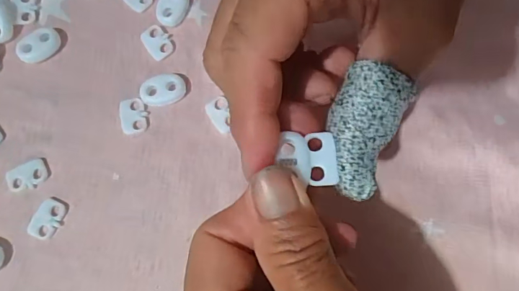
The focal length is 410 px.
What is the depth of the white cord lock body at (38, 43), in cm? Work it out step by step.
Edges: (19, 58), (58, 33)
Actual span ≈ 2.4 cm
Apparent span = √((58 − 19)² + (58 − 33)²) = 46 px
Depth = focal length × actual span / apparent span = 410 × 2.4 / 46 = 21.4 cm
